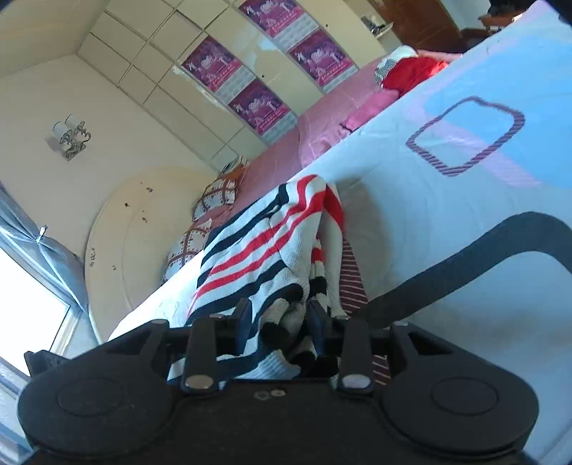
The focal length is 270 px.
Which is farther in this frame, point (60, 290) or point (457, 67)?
point (60, 290)

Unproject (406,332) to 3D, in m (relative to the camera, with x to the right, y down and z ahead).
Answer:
(0.042, 0.028, 0.079)

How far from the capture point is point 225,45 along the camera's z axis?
187.9 cm

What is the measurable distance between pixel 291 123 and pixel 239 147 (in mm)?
578

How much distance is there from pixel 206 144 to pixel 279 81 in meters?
0.971

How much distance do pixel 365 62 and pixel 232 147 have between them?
156.6 cm

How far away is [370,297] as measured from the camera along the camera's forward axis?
0.187m

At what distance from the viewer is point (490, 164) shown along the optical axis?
0.510ft

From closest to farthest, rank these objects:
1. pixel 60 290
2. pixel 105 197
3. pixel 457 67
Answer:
pixel 457 67 < pixel 60 290 < pixel 105 197

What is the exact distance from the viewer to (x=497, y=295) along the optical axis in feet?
0.372

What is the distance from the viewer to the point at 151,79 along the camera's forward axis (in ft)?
6.725

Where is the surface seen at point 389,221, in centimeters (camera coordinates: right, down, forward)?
(9.3, -2.2, 21.4)

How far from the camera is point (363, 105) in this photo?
1007 mm

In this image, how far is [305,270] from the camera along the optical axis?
6.28 inches

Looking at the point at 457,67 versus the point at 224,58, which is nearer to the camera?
the point at 457,67

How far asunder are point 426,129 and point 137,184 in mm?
1927

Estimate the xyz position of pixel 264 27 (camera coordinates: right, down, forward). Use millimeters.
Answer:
(-138, -1936, 1772)

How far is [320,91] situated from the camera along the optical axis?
2.164 meters

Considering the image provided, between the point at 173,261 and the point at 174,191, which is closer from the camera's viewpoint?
the point at 173,261

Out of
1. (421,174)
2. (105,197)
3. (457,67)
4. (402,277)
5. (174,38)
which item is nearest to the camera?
(402,277)

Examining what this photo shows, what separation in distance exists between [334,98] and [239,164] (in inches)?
48.54

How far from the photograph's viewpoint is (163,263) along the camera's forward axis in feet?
5.185

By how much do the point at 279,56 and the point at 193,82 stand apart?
2.762ft
